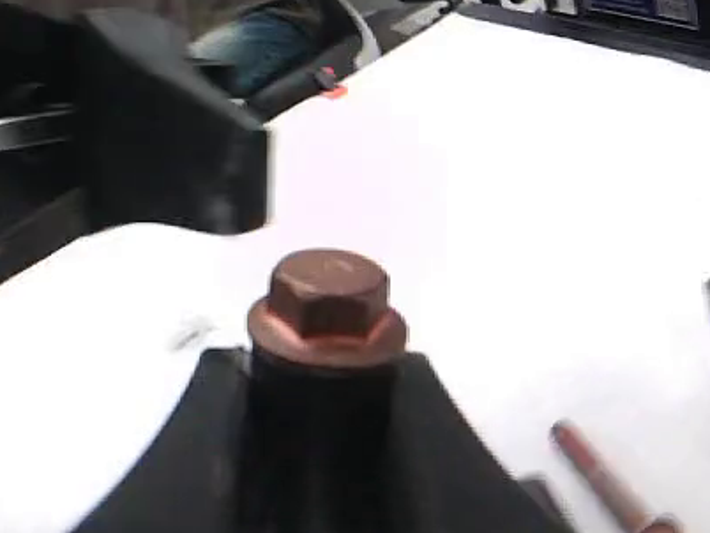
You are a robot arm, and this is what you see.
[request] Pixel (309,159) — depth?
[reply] 24.9 in.
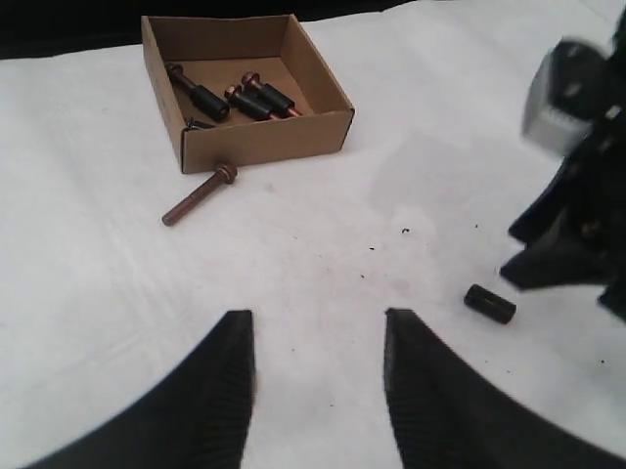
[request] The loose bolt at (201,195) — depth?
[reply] 14.7 in.
